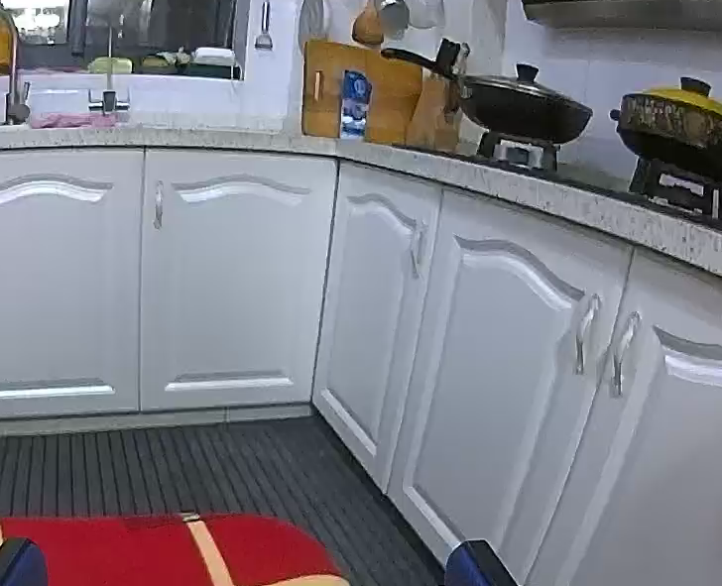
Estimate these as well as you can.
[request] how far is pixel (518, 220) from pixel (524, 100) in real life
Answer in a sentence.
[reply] Going straight from pixel (524, 100) to pixel (518, 220) covers 42.1 centimetres.
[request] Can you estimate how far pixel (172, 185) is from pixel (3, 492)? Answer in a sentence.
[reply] The vector from pixel (3, 492) to pixel (172, 185) has a length of 78.7 centimetres.
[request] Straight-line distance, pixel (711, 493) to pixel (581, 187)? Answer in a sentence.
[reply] The real-world distance between pixel (711, 493) and pixel (581, 187) is approximately 41.8 centimetres.
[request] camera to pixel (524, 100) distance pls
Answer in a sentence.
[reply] Seen from the camera, pixel (524, 100) lies at a depth of 119.9 centimetres.
